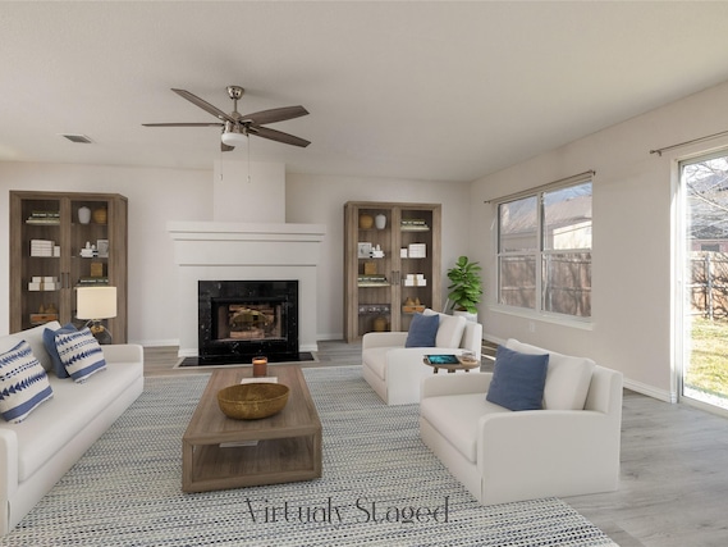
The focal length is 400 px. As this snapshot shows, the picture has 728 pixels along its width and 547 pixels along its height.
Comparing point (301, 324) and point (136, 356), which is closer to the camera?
point (136, 356)

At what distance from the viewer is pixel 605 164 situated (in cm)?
444

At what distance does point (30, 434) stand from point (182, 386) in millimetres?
2061

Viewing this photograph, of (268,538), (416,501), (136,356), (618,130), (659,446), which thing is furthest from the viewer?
(618,130)

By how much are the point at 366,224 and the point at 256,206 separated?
5.87 ft

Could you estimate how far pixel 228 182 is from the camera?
5528mm

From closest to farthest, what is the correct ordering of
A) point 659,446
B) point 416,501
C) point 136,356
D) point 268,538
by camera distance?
1. point 268,538
2. point 416,501
3. point 659,446
4. point 136,356

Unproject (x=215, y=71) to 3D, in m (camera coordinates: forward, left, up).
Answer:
(2.96, 1.13, 1.53)

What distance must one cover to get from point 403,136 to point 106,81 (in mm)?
2935

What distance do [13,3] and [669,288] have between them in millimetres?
5328

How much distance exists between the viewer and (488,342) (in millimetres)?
6372

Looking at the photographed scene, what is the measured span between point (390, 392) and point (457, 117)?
2.76 meters

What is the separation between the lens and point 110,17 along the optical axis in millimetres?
2284

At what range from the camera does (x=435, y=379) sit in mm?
2812

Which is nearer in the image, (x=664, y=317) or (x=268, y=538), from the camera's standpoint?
(x=268, y=538)

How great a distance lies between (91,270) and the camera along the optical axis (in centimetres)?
557

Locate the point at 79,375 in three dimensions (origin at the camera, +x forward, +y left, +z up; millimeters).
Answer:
(2884, 2134, -768)

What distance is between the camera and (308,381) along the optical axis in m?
4.25

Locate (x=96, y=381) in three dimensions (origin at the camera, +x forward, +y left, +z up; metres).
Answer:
(2.95, 2.05, -0.82)

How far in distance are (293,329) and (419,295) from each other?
2.42 meters

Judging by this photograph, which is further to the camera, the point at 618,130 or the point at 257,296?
the point at 257,296

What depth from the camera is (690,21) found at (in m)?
2.47

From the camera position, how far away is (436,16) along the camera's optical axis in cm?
235
